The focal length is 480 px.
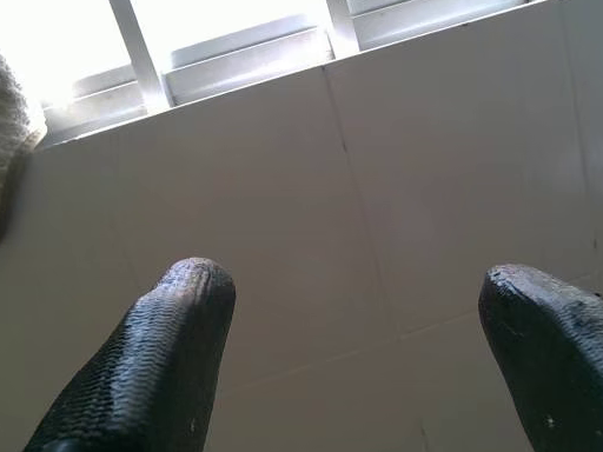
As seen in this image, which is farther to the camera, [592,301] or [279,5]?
[279,5]

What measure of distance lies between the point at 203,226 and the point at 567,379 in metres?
0.34

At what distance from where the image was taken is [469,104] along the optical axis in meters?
0.37

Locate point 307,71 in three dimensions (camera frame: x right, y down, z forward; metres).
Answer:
(0.005, -0.115, 0.356)

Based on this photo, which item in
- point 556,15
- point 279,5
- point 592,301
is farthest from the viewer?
point 279,5

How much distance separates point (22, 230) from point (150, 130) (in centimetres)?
12.5

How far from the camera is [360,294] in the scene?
409mm

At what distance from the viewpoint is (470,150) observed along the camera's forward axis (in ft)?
1.24

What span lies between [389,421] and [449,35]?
0.34 m

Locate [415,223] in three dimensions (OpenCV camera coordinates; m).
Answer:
(0.095, -0.002, 0.393)

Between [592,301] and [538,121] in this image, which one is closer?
[592,301]

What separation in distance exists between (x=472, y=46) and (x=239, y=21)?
20.6cm

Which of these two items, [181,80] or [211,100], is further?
[181,80]

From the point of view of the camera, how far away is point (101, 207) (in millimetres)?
374

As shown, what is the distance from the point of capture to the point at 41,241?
1.242 ft

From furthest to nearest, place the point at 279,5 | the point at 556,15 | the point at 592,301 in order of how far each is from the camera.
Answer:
the point at 279,5
the point at 556,15
the point at 592,301

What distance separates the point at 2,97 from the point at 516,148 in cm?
39.8

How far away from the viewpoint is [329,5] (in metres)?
0.40

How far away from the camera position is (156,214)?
1.240 feet

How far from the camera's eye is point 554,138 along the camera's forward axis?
1.247ft

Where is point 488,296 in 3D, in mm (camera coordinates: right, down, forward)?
(36, 13, 89)

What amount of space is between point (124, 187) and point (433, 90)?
249 millimetres

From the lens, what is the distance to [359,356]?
0.42 metres
